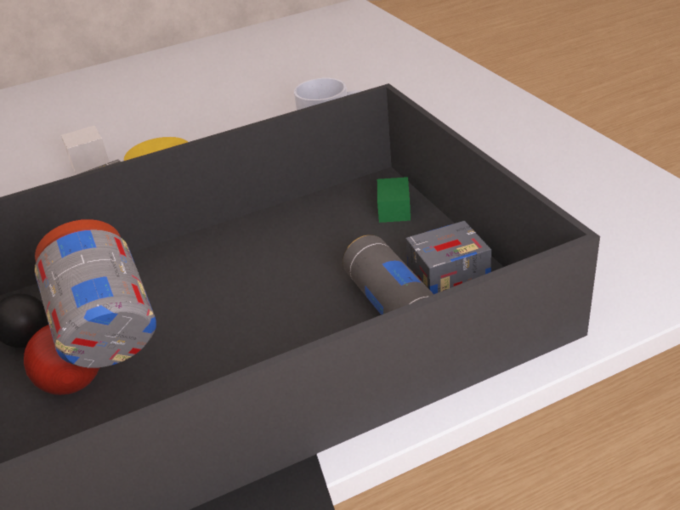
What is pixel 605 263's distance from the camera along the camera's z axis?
84.0 cm

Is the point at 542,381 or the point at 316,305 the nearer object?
the point at 542,381

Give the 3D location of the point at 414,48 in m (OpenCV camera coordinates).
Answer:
(0.133, -0.369, 1.373)

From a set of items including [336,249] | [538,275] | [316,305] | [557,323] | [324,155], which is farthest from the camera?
[324,155]

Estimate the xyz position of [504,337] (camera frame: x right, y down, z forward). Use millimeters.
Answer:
(150, 75, 697)

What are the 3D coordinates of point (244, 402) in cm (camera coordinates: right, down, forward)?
(-7.5, 11.5, 59.8)

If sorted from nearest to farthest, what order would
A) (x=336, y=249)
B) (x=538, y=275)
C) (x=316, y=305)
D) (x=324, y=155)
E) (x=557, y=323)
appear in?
(x=538, y=275), (x=557, y=323), (x=316, y=305), (x=336, y=249), (x=324, y=155)

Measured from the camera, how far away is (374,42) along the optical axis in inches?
55.78

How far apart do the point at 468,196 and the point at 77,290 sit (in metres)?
0.43

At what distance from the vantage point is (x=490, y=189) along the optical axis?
81.6cm

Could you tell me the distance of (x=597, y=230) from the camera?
888 millimetres

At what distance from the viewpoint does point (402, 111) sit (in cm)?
95.4

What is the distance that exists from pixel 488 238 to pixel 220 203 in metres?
0.33

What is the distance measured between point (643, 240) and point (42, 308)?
0.66 m

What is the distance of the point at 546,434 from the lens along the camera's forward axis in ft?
5.33

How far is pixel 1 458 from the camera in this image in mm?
695

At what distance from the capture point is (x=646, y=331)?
75.0 cm

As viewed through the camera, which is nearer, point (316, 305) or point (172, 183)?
point (316, 305)

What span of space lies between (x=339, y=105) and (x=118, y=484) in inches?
21.48

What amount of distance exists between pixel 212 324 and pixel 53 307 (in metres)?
0.19

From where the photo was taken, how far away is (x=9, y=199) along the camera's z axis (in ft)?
2.76

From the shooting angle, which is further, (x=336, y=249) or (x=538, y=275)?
(x=336, y=249)

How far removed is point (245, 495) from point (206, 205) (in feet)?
1.36
